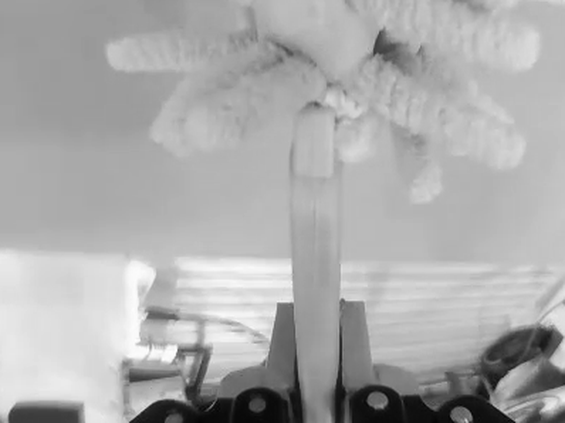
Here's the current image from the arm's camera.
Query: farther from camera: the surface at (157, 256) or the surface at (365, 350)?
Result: My answer is the surface at (157, 256).
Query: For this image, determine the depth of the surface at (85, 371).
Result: Estimated at 14.2 in.
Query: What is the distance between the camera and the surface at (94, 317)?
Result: It's about 15.7 in away.
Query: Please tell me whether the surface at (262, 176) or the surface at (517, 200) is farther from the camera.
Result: The surface at (517, 200) sits farther back.
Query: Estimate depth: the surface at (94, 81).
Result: Close to 8.0 in.
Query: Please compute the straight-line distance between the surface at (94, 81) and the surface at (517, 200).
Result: About 10.9 in.
